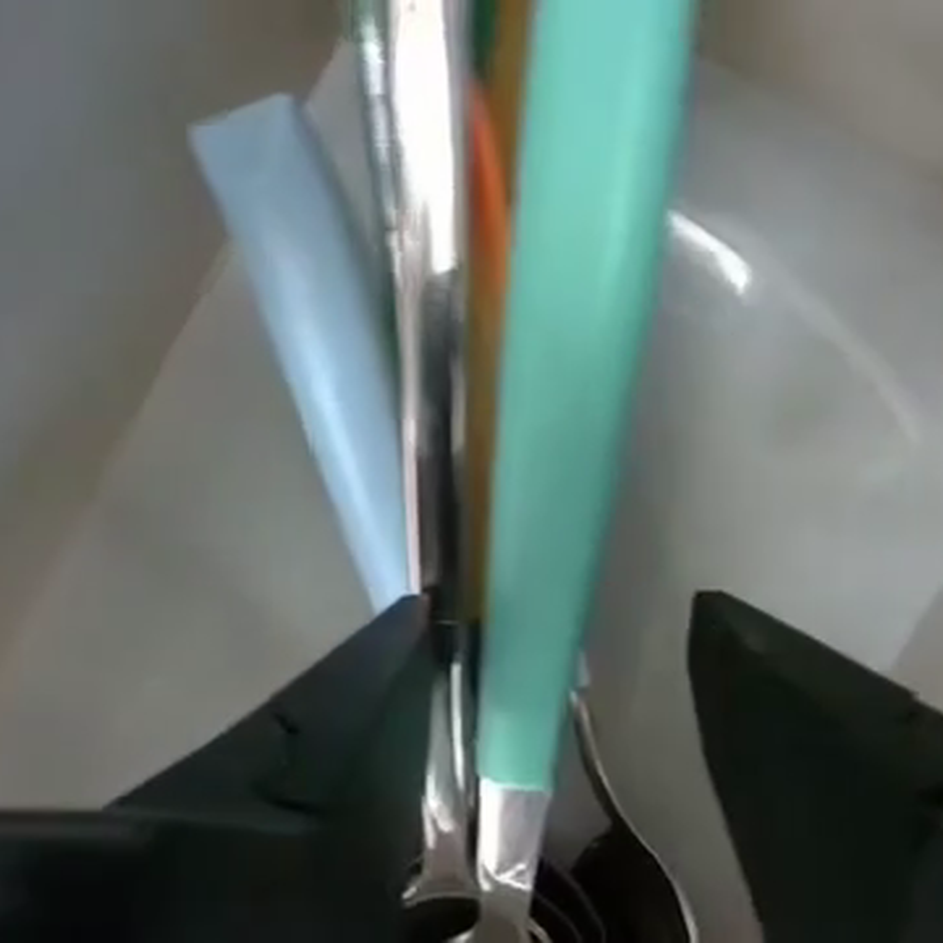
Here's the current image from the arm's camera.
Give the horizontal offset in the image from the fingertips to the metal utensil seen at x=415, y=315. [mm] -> Just about 18 millimeters to the left.
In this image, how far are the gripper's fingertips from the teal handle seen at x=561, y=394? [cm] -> 4.0 centimeters away.
